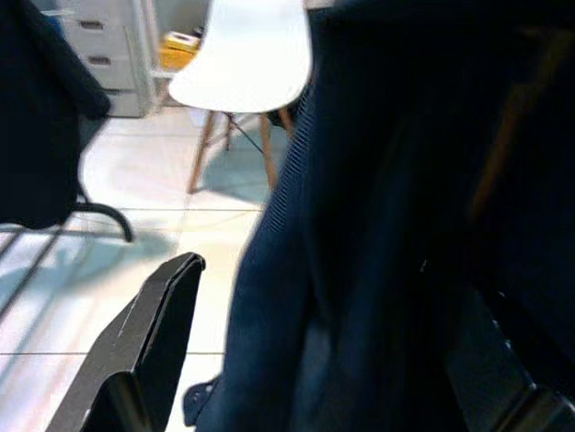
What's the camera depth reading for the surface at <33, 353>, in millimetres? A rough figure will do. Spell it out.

eight hundred fifty-nine millimetres

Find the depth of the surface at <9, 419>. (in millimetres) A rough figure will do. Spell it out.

seven hundred sixty-one millimetres

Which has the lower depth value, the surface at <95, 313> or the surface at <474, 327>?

the surface at <474, 327>

